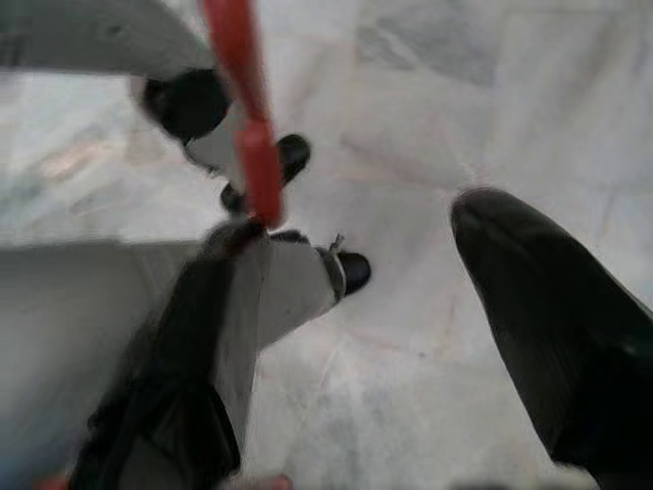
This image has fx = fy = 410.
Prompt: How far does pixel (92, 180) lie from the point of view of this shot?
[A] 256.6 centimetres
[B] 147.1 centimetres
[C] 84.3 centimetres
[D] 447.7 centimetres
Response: C

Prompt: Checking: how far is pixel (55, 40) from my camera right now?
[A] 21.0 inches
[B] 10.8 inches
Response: B

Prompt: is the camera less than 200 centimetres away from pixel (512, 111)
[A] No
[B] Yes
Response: B

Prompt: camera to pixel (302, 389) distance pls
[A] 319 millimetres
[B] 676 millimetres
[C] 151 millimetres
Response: B

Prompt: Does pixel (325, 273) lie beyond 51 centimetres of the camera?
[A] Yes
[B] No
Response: B

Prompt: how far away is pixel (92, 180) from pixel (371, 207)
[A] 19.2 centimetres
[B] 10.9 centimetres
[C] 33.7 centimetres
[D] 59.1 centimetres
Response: D

